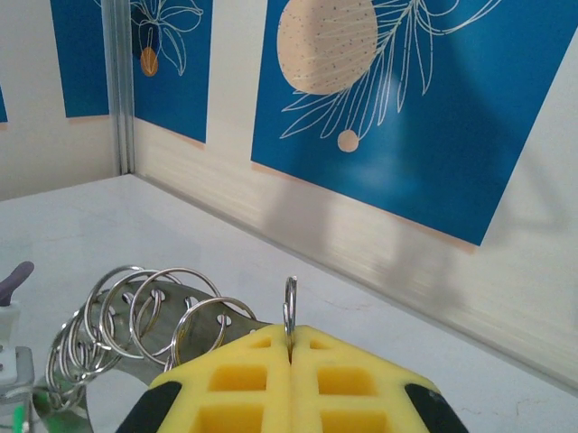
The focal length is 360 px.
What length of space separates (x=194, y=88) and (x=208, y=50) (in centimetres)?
8.3

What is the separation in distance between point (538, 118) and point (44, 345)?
24.48 inches

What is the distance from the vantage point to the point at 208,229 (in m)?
0.677

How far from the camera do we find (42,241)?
56.8 cm

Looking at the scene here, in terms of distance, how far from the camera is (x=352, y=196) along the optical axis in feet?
1.894

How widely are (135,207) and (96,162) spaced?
24.2 centimetres

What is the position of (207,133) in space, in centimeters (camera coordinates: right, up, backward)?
(-16.4, 17.0, -72.8)

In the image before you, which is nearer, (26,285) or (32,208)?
(26,285)

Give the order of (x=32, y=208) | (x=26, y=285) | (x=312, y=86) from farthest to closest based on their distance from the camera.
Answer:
(x=32, y=208) → (x=312, y=86) → (x=26, y=285)

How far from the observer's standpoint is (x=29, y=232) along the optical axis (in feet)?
1.914

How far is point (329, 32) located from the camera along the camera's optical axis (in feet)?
1.713

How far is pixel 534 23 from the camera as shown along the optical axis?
1.278ft

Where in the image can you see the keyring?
(289,307)

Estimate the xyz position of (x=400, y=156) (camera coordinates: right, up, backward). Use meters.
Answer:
(0.165, 0.087, -0.515)

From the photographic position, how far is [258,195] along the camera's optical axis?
69.2 centimetres

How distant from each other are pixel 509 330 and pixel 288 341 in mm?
534

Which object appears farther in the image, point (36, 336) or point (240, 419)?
point (36, 336)

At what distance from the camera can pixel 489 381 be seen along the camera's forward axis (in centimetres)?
43.9
